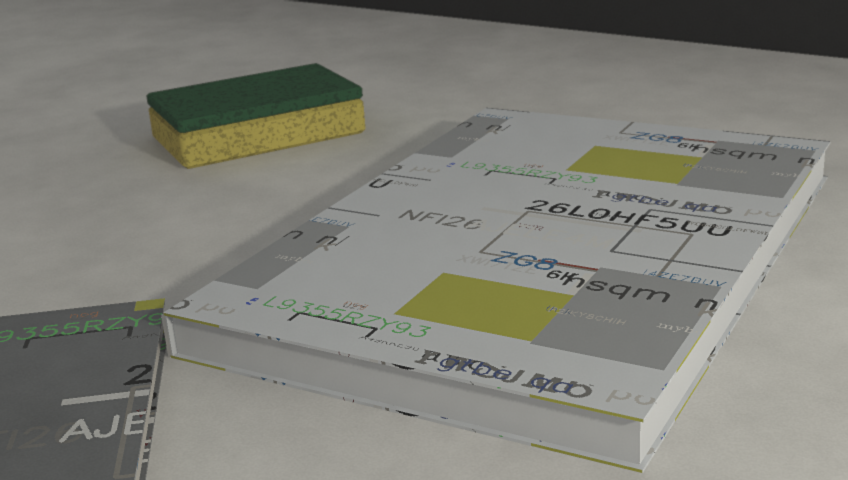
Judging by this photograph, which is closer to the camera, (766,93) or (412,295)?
(412,295)

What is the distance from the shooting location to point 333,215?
1.421 ft

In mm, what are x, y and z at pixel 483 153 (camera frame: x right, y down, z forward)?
(25, -37, 488)

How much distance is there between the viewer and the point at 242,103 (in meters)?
0.553

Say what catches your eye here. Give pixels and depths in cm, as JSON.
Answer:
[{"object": "sponge", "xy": [255, 114], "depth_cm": 54.7}]

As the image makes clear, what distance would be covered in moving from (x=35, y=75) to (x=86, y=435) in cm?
47.2

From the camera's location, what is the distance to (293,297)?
0.370m

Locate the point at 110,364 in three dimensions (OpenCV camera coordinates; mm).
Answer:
(-95, 38, 348)

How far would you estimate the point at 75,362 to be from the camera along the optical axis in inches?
13.81

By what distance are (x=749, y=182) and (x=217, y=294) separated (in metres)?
0.205

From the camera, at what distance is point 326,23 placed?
81.8 cm

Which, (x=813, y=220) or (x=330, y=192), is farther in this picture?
(x=330, y=192)

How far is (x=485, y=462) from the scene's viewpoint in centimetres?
30.7

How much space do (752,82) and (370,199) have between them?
270 mm

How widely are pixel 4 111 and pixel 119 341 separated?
1.126 ft

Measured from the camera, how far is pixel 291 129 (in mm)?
558

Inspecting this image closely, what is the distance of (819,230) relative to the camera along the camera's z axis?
433mm
